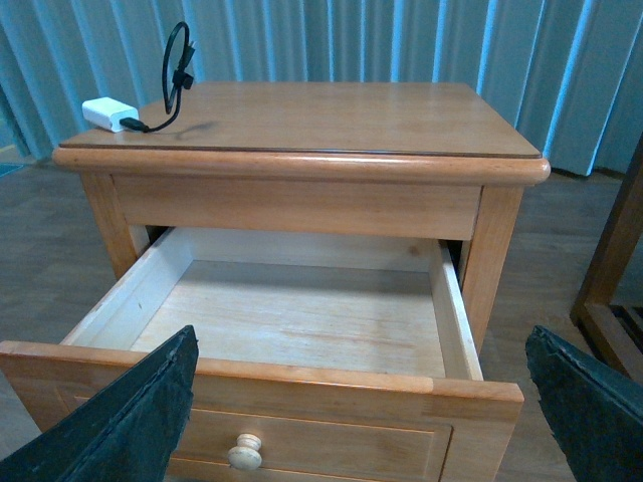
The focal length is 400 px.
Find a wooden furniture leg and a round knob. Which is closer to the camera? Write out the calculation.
Wooden furniture leg: at (485, 253), depth ≈ 41.3 cm
Round knob: at (244, 457), depth ≈ 28.6 cm
Depths: 28.6 < 41.3
Closer: round knob
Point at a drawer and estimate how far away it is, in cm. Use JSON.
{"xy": [338, 356], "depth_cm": 41.8}
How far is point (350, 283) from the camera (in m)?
0.53
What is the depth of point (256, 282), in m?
0.53
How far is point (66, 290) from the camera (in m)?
1.04
